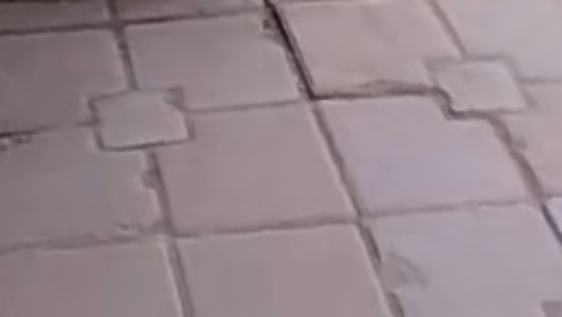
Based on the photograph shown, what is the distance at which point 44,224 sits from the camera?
1292 mm

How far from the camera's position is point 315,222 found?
1.309 metres

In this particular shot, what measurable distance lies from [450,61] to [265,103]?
0.796 ft

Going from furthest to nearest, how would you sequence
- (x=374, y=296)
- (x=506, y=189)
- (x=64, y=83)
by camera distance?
(x=64, y=83)
(x=506, y=189)
(x=374, y=296)

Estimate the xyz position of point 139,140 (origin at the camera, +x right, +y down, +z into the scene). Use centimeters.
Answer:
(-16.1, -2.1, 141.8)

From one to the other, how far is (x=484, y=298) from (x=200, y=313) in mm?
285

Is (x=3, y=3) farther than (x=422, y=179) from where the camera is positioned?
Yes

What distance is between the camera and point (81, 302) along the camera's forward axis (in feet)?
3.939

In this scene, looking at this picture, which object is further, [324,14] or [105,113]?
[324,14]

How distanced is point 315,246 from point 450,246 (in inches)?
5.58

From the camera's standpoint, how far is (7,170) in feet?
4.531

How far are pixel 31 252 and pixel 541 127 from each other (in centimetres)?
61.3

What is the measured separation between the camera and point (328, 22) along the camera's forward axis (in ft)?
5.286

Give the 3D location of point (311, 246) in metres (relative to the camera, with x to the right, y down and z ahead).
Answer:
(0.031, 0.090, 1.276)

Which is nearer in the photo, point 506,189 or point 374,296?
point 374,296

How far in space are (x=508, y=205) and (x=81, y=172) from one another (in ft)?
1.547

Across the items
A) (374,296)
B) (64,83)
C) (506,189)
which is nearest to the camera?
(374,296)

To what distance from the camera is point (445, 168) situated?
139.4 cm

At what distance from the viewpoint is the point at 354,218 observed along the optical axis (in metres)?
1.316

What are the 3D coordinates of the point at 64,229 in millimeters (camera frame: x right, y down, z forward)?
(-227, 74, 1291)

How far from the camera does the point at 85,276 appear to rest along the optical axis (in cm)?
123.2

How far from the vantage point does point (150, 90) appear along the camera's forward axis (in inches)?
59.14

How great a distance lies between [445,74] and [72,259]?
0.538 m
